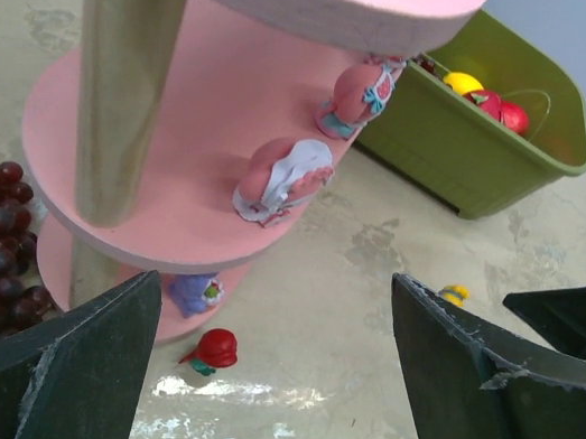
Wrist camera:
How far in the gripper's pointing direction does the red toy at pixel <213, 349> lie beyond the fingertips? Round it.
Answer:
8 cm
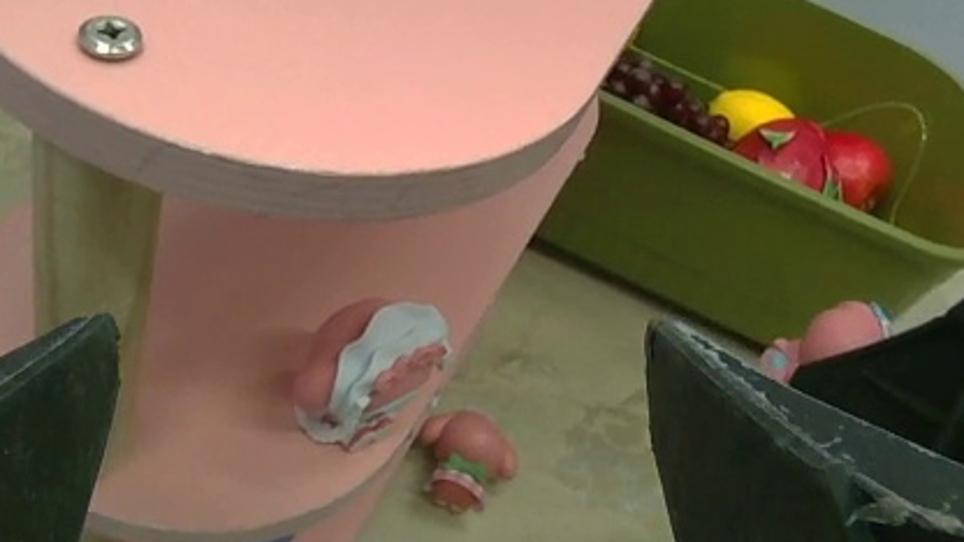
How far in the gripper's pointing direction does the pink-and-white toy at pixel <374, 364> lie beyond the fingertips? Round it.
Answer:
7 cm
